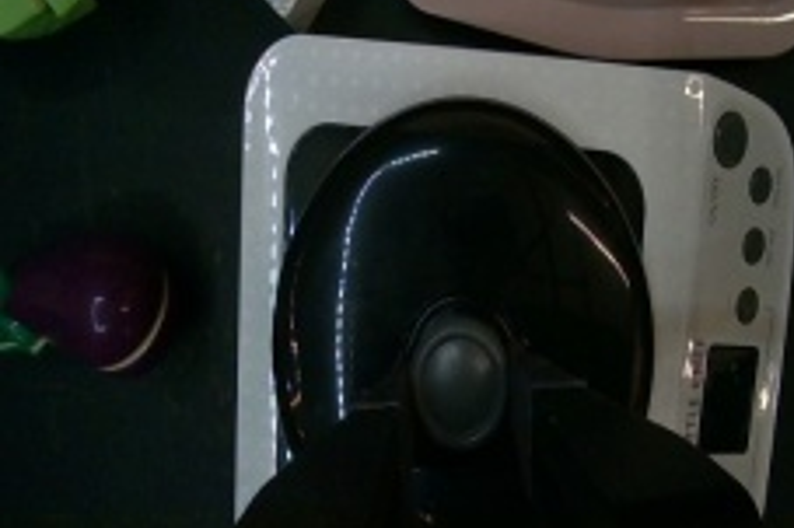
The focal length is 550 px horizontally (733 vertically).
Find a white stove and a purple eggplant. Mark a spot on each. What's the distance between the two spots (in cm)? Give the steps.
White stove: at (316, 106), depth ≈ 17.0 cm
Purple eggplant: at (89, 298), depth ≈ 17.4 cm
Offset in the image plane ≈ 8.7 cm
Depth offset = 17.4 - 17.0 = 0.4 cm
Distance = √(offset in the image plane² + depth offset²) = √(8.7² + 0.4²) = 8.7 cm
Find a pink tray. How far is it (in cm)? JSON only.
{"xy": [596, 1], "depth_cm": 19.0}
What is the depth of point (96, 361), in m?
0.178
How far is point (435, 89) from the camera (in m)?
0.168
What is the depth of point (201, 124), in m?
0.203
